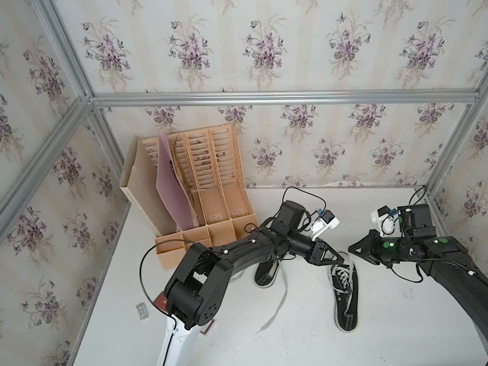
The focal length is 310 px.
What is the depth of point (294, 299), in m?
0.934
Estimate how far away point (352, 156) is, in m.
1.175
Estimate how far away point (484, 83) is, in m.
0.930
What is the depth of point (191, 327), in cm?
56.8
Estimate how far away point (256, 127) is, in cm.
107.1
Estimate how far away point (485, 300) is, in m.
0.486
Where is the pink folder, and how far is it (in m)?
(183, 216), 0.971 m
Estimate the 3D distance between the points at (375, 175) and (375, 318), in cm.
57.9
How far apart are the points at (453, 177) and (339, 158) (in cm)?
42.3
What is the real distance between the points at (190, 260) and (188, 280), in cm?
3.7
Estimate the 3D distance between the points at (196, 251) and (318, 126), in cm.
69.5
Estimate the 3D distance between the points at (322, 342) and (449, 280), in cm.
42.0
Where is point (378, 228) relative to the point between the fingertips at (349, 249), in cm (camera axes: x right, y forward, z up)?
4.8, -8.5, 5.8
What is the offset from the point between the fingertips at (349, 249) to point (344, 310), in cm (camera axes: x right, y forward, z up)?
-0.4, 4.8, -17.7
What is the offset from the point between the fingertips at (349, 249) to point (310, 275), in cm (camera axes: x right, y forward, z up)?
-8.5, 15.0, -9.6
